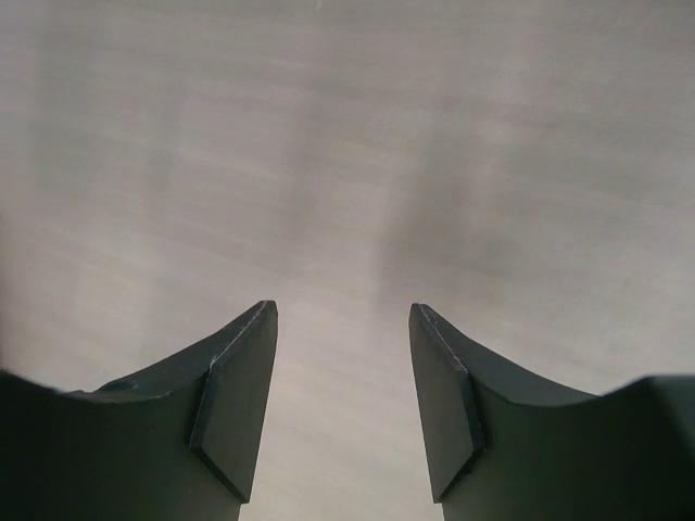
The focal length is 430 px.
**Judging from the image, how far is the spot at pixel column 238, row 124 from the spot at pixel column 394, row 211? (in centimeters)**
12.1

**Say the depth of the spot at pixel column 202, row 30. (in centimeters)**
28.2

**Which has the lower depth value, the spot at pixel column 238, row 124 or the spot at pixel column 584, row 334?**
spot at pixel column 584, row 334

